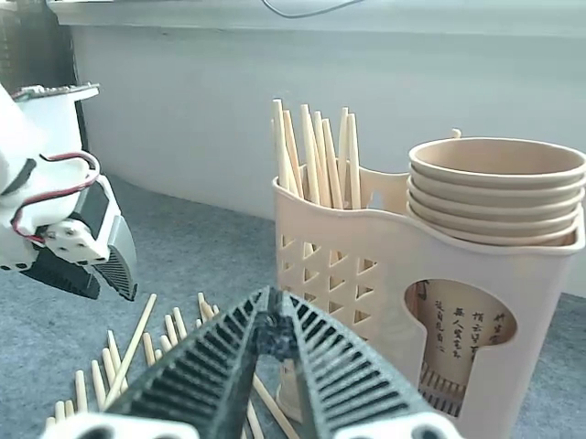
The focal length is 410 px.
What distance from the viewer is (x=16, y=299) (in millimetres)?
381

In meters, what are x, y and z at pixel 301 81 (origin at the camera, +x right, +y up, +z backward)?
(-0.002, 0.166, -0.496)

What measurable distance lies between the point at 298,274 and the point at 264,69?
0.362m

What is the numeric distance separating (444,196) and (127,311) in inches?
12.12

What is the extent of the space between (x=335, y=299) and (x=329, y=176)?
0.083 m

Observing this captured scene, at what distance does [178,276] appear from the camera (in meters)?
0.429

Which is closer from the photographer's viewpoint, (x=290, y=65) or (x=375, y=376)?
(x=375, y=376)

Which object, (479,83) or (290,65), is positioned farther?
(290,65)

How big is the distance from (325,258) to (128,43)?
1.802 feet

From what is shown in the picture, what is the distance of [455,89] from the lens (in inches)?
16.48

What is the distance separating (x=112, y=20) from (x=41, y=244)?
492 millimetres

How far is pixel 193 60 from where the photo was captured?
0.561m

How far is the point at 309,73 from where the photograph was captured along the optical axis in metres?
0.489

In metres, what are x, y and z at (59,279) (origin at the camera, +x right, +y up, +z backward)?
(-0.145, -0.035, -0.246)

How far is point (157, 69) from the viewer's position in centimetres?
59.7

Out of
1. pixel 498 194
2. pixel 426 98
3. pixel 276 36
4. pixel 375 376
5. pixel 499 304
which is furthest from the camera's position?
pixel 276 36

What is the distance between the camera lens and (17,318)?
35.5 cm

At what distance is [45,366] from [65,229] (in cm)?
16.4

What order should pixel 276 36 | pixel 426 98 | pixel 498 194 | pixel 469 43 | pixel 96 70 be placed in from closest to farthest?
pixel 498 194 → pixel 469 43 → pixel 426 98 → pixel 276 36 → pixel 96 70

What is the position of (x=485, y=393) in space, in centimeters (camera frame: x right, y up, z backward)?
(8.6, -8.2, -19.6)

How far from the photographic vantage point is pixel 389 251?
0.637ft

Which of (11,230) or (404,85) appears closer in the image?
(11,230)

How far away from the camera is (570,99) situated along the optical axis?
374 millimetres
